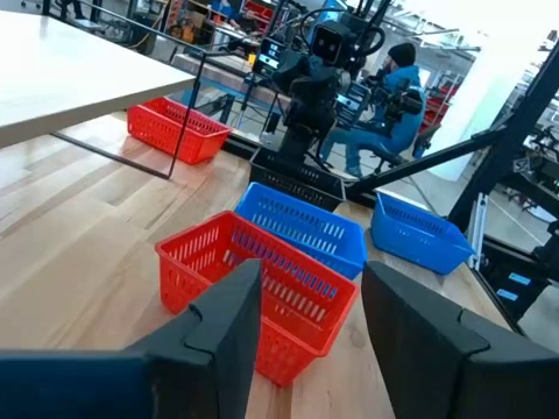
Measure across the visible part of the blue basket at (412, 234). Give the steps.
Real size ≈ 15.9 cm
Edges: (373, 217), (467, 256)
Size in the image = √((467 − 373)² + (256 − 217)²) = 102 px
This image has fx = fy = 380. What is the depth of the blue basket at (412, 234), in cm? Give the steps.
Depth = focal length × real size / size in the image = 380 × 15.9 / 102 = 59.2 cm
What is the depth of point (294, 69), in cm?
55.2
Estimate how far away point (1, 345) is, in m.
0.24
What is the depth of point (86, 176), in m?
0.46
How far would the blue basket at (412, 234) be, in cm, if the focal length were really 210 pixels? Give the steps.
Depth = focal length × real size / size in the image = 210 × 15.9 / 102 = 32.7 cm
